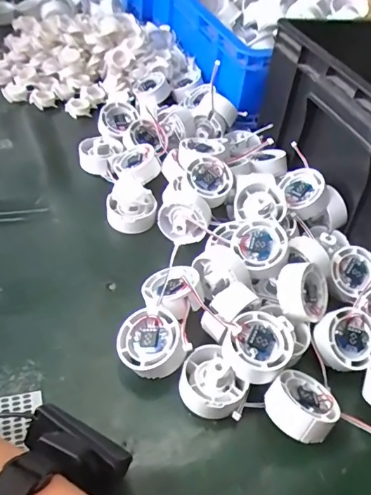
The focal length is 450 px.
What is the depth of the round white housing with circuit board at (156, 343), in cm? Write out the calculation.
Edge pixels: (152, 307), (152, 379)
True size ~ 6.0 cm
Size in the image = 379 - 307 = 72 px
Depth = focal length * true size / size in the image = 450 * 6.0 / 72 = 37.5 cm
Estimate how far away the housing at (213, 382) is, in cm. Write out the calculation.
Edge pixels: (213, 344), (213, 419)
True size ~ 6.1 cm
Size in the image = 419 - 344 = 75 px
Depth = focal length * true size / size in the image = 450 * 6.1 / 75 = 36.6 cm
